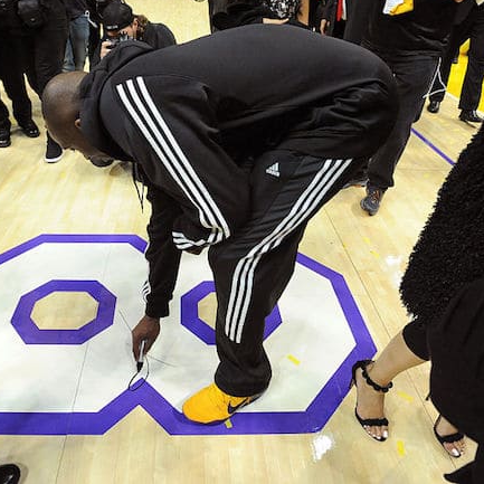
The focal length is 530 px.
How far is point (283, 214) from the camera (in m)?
1.403
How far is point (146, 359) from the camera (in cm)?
202.3
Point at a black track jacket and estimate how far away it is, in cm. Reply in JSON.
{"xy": [228, 123], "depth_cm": 131.5}
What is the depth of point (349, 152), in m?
1.394
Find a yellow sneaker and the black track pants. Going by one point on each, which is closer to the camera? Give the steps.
Yellow sneaker: at (214, 405), depth ~ 178.7 cm
Black track pants: at (265, 259), depth ~ 148.7 cm
Compare the depths: 148.7 < 178.7
Closer to the camera: black track pants
